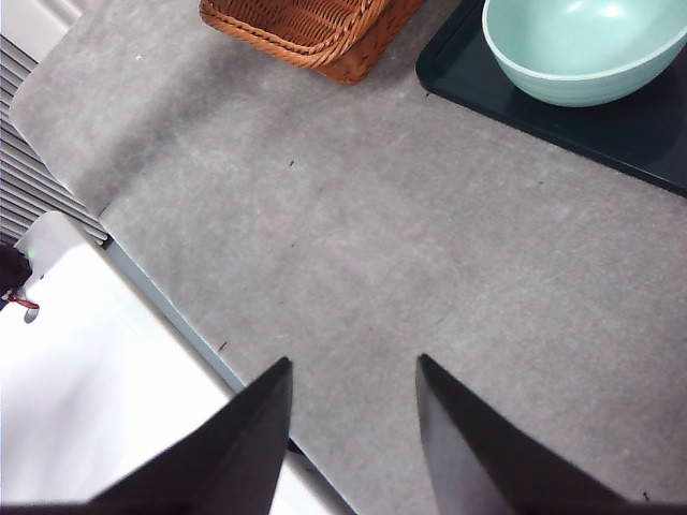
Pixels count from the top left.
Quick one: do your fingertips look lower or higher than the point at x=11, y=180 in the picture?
Lower
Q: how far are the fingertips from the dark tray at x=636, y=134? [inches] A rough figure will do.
Around 10 inches
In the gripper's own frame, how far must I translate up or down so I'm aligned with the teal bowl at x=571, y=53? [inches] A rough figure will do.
Up: 3 inches
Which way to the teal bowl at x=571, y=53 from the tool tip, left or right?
Right
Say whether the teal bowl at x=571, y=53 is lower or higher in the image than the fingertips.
Higher
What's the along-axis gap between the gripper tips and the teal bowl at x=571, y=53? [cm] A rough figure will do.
Around 26 centimetres
